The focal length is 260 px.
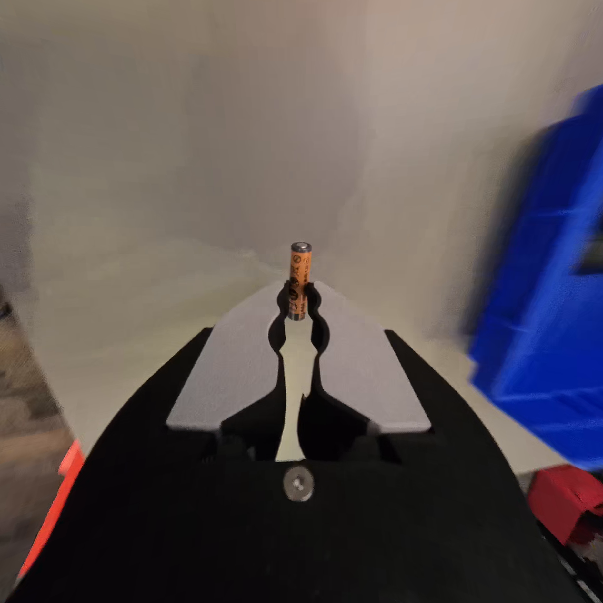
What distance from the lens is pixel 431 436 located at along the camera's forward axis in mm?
62

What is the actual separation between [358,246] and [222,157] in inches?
4.09

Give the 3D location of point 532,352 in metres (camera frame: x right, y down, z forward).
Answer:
(0.229, 0.051, 0.259)

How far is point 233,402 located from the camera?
0.223 ft

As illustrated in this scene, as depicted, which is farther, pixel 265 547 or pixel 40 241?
pixel 40 241

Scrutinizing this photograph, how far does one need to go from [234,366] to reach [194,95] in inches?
5.82

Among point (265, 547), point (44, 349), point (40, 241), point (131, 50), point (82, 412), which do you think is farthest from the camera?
point (82, 412)

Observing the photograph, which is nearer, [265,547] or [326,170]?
[265,547]

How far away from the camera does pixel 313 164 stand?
16.2 centimetres

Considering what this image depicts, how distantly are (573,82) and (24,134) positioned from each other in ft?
1.065

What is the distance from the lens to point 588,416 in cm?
19.5

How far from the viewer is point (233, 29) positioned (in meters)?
0.131

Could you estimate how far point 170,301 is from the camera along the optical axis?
0.178 m

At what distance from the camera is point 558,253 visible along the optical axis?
0.519 ft

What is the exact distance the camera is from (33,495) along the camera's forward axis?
3.774 feet

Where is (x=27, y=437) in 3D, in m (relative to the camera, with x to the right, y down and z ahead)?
(-1.109, 0.549, 1.039)

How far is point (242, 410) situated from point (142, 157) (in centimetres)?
15.3

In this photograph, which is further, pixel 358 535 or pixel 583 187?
pixel 583 187

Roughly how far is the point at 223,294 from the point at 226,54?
0.133 m

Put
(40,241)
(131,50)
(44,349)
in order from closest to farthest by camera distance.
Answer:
(131,50), (40,241), (44,349)

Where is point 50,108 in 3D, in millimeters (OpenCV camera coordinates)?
(-127, -97, 131)

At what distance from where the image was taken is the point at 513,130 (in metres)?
0.175

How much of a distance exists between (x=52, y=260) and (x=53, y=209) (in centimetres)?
3.0
